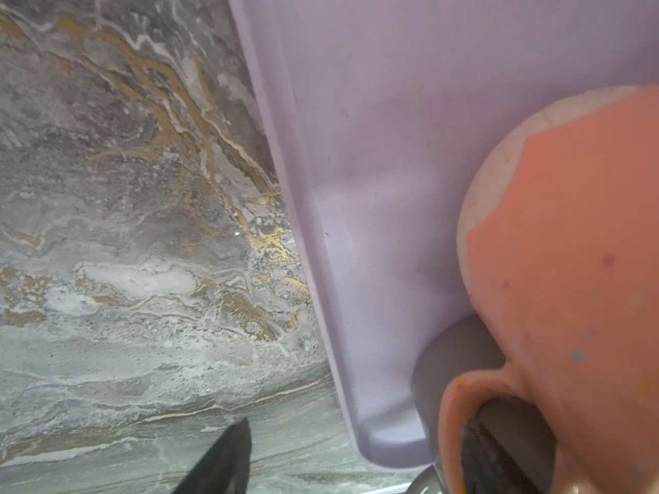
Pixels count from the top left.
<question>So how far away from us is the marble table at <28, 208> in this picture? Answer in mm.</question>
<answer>124 mm</answer>
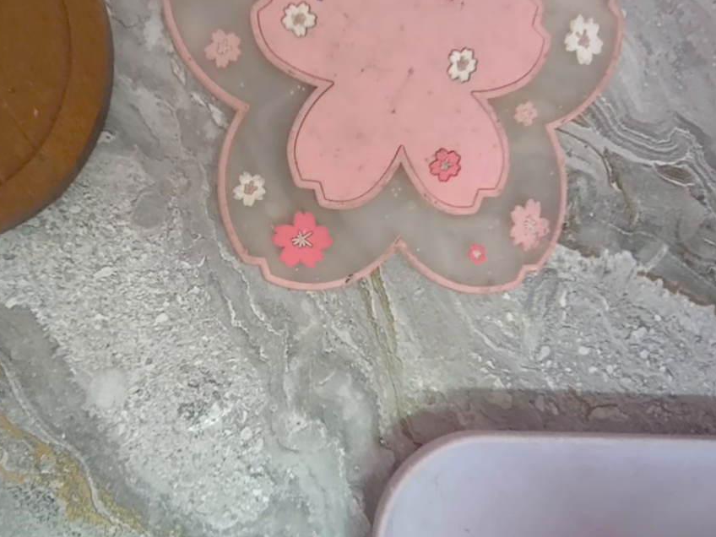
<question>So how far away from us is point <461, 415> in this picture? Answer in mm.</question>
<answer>205 mm</answer>
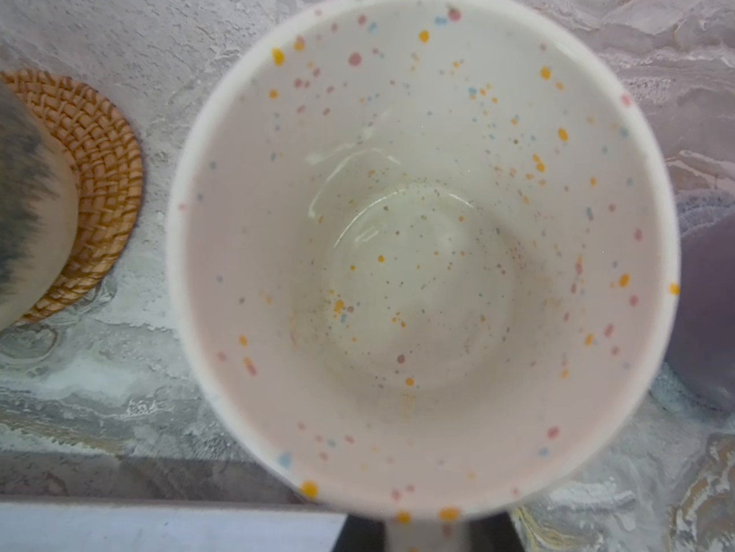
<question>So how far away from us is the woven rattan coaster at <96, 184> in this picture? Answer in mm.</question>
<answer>190 mm</answer>
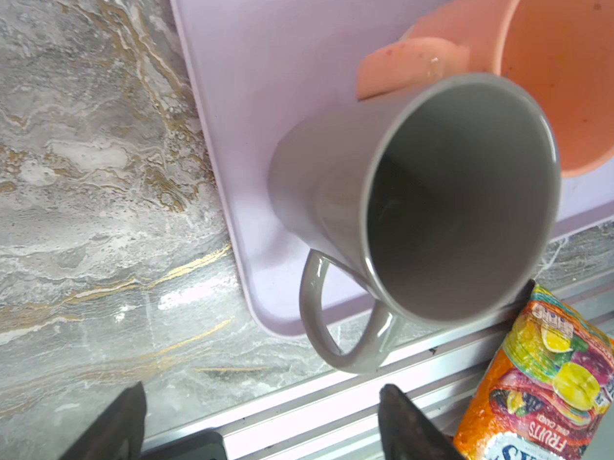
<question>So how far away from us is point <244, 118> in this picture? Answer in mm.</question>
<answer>193 mm</answer>
